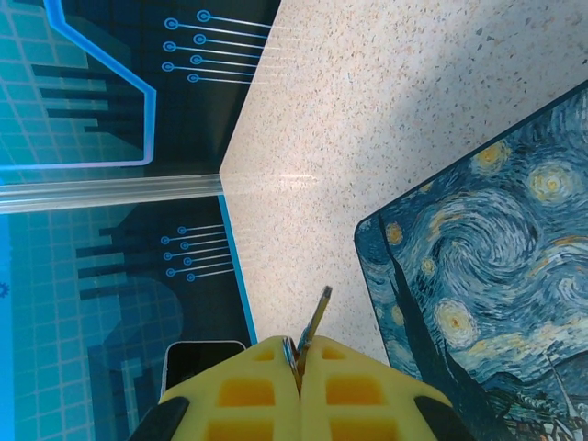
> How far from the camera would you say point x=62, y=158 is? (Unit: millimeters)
About 655 mm.
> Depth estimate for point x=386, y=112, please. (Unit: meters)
Estimated at 0.301 m.
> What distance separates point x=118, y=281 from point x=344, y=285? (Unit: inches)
20.6 in or so.
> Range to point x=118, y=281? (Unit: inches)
It's roughly 28.2 in from the lens.
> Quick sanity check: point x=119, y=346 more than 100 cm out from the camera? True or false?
false
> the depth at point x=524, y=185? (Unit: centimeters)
13.1 cm, roughly.
